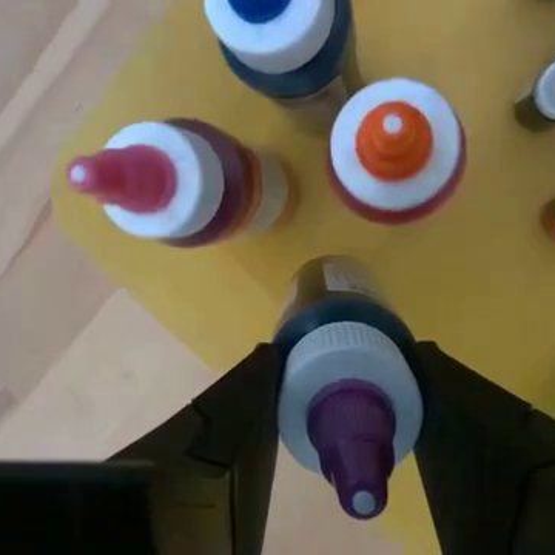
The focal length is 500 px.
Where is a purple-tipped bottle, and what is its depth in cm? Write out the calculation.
Pixel: (347, 417)
Opposite edges: (351, 380), (351, 515)
Size in the image = 515 - 380 = 135 px
Actual size ≈ 2.2 cm
Depth = focal length * actual size / size in the image = 500 * 2.2 / 135 = 8.1 cm
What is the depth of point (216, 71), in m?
0.209
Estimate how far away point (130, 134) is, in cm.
11.3
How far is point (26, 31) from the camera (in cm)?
22.1
